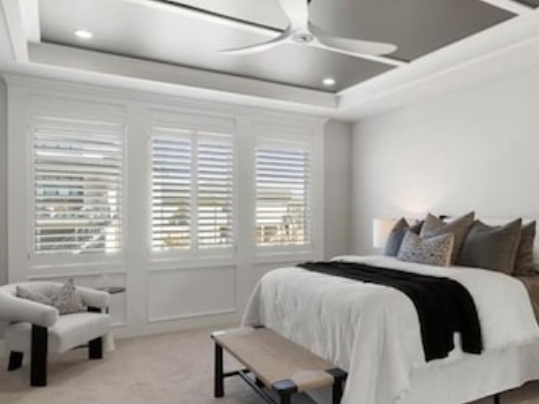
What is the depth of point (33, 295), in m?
3.877
